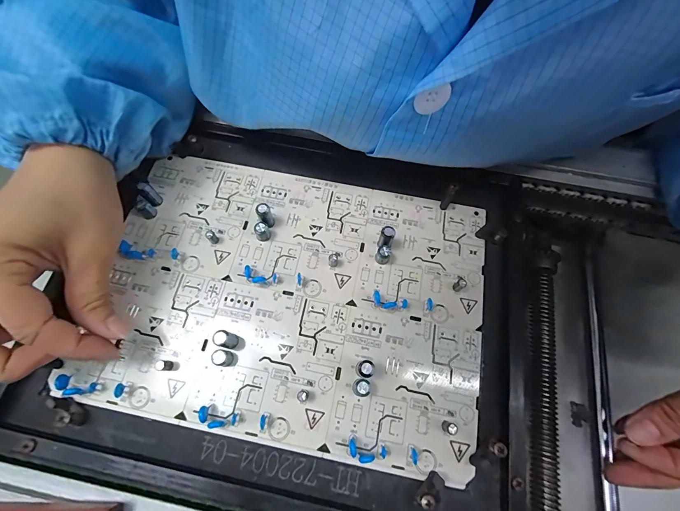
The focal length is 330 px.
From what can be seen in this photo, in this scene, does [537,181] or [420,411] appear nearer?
[420,411]

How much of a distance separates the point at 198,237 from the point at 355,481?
195 millimetres

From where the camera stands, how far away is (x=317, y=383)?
0.21m

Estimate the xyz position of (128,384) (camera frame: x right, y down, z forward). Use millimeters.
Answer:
(-135, 82, 208)

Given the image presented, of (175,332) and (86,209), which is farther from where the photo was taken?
(175,332)

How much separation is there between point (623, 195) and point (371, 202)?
0.683 feet

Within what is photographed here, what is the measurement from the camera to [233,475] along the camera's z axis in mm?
192

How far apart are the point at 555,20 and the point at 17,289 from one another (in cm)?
27.0

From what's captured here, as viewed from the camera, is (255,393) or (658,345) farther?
(658,345)

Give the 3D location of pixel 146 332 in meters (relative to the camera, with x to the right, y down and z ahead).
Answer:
(-0.130, 0.052, 0.220)

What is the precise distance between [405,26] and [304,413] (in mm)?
216

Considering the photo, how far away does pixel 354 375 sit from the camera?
0.698 feet

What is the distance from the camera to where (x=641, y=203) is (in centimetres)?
26.8

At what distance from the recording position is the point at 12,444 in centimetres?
19.1

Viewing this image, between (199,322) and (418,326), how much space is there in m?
0.15

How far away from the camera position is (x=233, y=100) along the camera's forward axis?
22.3 centimetres

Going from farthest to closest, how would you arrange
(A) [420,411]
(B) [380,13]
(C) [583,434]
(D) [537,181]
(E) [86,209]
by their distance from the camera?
1. (C) [583,434]
2. (D) [537,181]
3. (A) [420,411]
4. (E) [86,209]
5. (B) [380,13]

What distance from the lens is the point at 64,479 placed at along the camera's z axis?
18.6 centimetres

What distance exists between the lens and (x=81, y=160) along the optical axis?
0.19 meters

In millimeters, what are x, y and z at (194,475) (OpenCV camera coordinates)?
(-85, 128, 191)

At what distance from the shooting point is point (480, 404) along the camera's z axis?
0.21 m

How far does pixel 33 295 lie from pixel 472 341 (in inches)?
9.95

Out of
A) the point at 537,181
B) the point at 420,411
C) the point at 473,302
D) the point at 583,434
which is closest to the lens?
the point at 420,411
